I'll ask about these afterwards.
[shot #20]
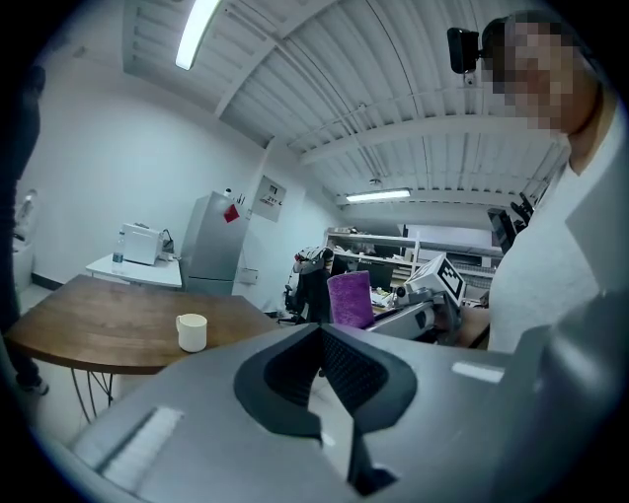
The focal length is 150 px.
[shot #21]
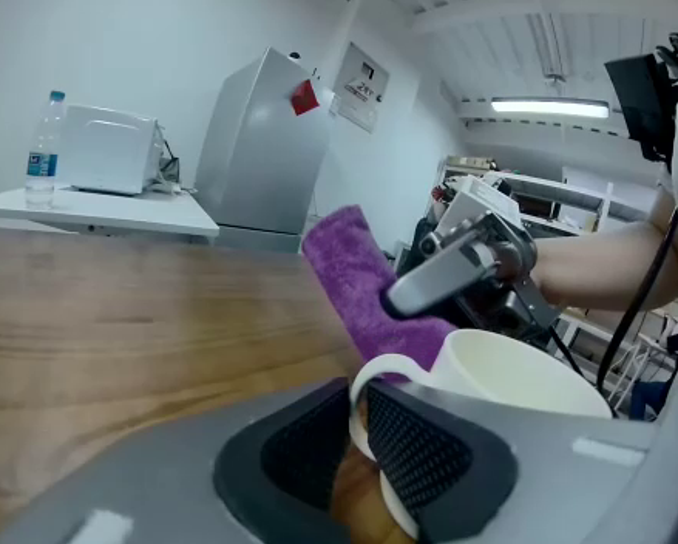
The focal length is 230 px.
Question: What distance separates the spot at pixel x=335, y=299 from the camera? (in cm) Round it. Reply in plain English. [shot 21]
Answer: Judging by eye, the spot at pixel x=335, y=299 is 15 centimetres from the camera.

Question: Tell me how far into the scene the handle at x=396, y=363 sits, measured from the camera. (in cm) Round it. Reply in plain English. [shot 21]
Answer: The camera sees the handle at x=396, y=363 at a depth of 11 centimetres.

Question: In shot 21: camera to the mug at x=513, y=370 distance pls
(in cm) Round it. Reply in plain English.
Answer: The estimated depth of the mug at x=513, y=370 from the camera is 12 centimetres.

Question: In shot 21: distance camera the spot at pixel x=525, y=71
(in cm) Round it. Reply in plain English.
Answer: Measured from the camera, the spot at pixel x=525, y=71 is 160 centimetres away.

